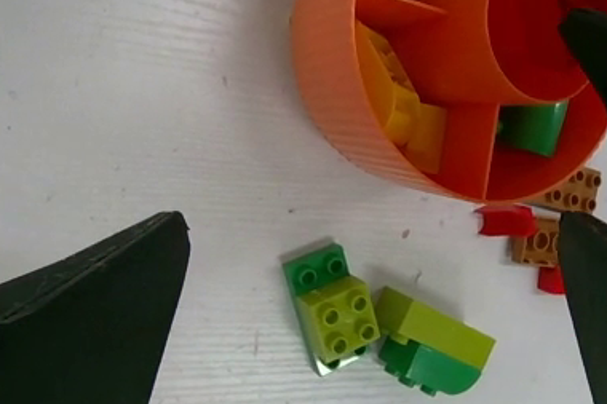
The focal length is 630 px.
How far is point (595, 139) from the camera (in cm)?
29.7
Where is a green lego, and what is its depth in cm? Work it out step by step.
Position in the image: (417, 364)
Edge pixels: (380, 349), (468, 388)
Size in pixels = √((468 − 380)² + (388 − 349)²) = 96 px
True size ≈ 5.3 cm
Depth = focal length × true size / size in pixels = 630 × 5.3 / 96 = 34.8 cm
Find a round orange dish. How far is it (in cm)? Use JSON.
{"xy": [446, 29], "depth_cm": 25.1}
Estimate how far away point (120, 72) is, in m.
0.281
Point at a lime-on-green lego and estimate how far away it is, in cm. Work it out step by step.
Position in the image: (336, 312)
Edge pixels: (326, 285), (353, 354)
Size in pixels = √((353 − 326)² + (354 − 285)²) = 74 px
True size ≈ 3.7 cm
Depth = focal length × true size / size in pixels = 630 × 3.7 / 74 = 31.5 cm
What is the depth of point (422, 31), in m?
0.267
